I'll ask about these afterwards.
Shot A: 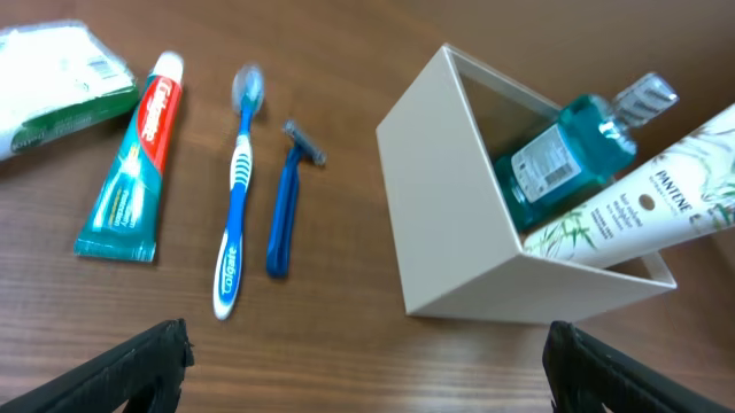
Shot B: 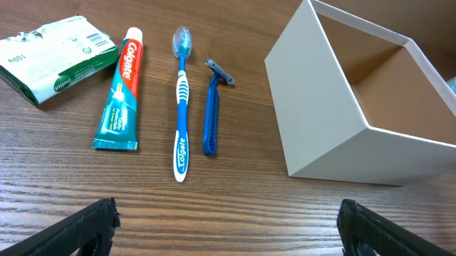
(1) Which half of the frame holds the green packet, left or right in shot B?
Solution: Left.
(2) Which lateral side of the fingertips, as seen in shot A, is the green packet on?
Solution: Left.
